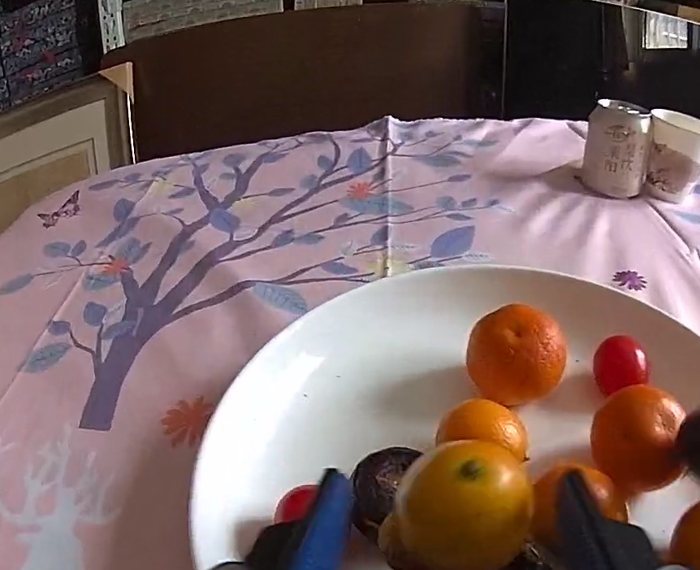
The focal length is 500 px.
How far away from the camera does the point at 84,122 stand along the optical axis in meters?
1.019

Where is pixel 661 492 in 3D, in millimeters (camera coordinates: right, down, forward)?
(136, 90, 175)

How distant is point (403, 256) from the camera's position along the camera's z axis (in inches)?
14.32

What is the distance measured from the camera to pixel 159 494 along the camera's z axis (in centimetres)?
20.8

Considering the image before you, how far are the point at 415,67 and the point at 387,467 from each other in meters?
1.099

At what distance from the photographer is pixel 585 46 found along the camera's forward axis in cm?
100.6

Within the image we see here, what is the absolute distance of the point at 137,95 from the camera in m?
1.065

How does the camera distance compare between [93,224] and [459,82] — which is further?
[459,82]

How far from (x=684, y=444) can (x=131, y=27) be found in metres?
1.312

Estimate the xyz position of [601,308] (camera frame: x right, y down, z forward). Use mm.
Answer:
(136, 10, 249)

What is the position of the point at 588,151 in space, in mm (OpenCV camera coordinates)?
(228, -140, 444)

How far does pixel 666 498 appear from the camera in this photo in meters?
0.172

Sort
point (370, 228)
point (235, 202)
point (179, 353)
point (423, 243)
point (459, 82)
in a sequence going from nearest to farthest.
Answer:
point (179, 353)
point (423, 243)
point (370, 228)
point (235, 202)
point (459, 82)

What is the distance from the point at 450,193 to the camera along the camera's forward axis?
0.447 metres

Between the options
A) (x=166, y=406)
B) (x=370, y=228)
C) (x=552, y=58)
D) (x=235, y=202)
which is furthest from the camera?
(x=552, y=58)

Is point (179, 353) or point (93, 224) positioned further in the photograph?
point (93, 224)

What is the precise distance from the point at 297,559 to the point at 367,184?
0.422 metres

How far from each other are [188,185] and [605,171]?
16.59 inches

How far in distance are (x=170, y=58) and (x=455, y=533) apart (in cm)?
120.2

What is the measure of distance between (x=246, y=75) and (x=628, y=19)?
0.916 meters

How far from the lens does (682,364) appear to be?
214 mm

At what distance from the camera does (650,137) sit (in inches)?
16.03
